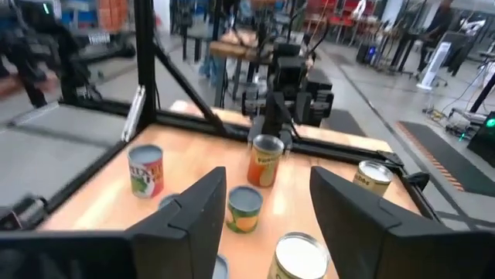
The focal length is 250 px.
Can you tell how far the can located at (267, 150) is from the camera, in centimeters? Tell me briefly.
The can located at (267, 150) appears at a camera distance of 51.7 centimeters.

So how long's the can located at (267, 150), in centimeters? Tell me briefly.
The physical length of the can located at (267, 150) comes to roughly 11.2 centimeters.

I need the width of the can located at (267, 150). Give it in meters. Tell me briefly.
To grasp the can located at (267, 150), the gripper must open about 0.061 meters.

